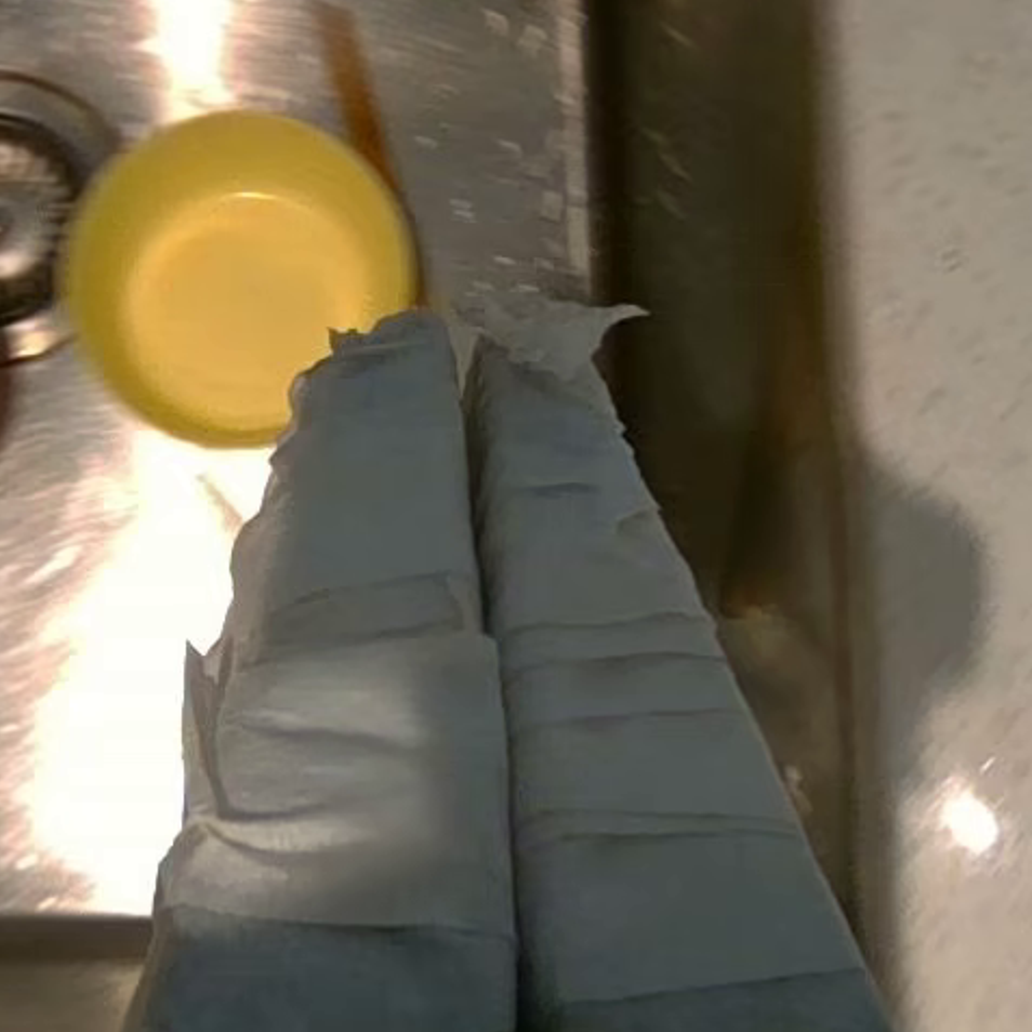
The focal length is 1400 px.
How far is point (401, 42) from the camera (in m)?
0.532
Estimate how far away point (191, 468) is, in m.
0.517
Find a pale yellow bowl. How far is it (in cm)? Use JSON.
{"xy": [239, 249], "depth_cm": 52.2}
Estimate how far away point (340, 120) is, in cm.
52.8
